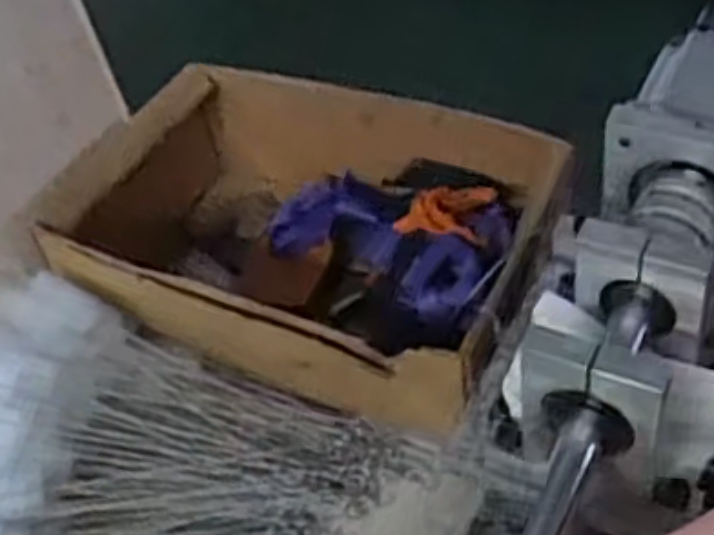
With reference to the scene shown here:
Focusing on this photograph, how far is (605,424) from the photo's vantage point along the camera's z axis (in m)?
0.429

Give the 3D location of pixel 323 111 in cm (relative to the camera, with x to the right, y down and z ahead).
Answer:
(-2.2, -10.7, 71.0)

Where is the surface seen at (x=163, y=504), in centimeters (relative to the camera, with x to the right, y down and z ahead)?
(-9.8, 12.1, 54.3)

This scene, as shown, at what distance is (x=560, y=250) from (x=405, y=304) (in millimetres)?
97

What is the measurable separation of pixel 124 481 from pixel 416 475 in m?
0.157

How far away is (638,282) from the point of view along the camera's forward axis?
0.457 m

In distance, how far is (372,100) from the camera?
68.7cm

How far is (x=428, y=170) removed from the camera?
2.299 ft

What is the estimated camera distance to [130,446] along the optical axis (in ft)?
1.820

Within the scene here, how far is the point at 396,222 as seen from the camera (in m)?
0.664

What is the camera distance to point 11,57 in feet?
2.013

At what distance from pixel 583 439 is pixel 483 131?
0.922ft

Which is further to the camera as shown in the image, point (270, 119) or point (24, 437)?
point (270, 119)

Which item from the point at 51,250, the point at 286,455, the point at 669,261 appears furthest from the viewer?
the point at 51,250

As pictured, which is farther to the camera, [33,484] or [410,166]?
[410,166]

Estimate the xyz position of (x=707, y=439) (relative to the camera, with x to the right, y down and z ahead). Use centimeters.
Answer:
(16.7, 8.2, 47.9)

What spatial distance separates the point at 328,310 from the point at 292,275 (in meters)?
0.037

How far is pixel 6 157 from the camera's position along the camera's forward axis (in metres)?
0.631

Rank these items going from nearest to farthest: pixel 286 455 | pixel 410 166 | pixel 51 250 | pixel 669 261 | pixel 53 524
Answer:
pixel 669 261, pixel 53 524, pixel 286 455, pixel 51 250, pixel 410 166

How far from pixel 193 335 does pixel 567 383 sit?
0.273 meters

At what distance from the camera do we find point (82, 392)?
562mm

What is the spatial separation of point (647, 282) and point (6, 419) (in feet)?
1.054

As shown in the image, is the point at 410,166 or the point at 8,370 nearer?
the point at 8,370
